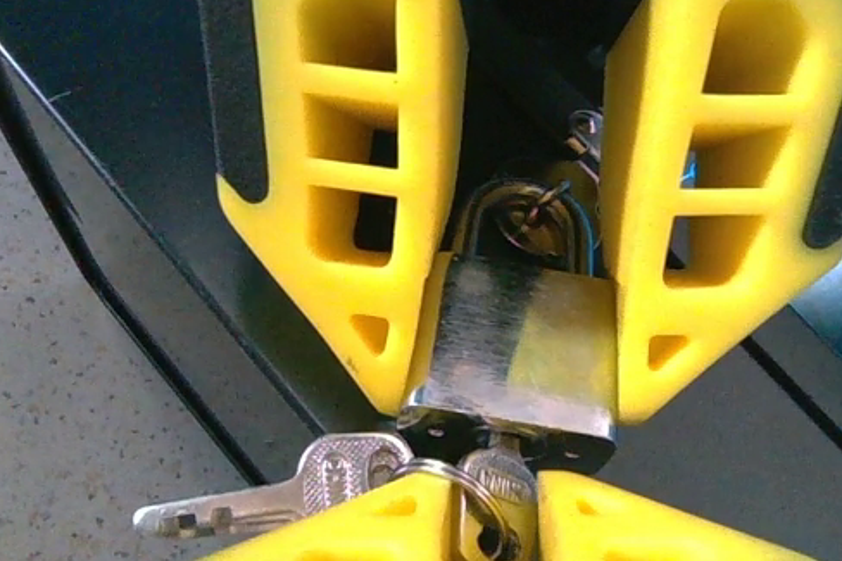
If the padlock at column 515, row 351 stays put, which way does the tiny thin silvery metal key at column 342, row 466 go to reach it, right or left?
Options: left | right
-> right
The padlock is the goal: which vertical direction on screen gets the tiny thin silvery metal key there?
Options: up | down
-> up
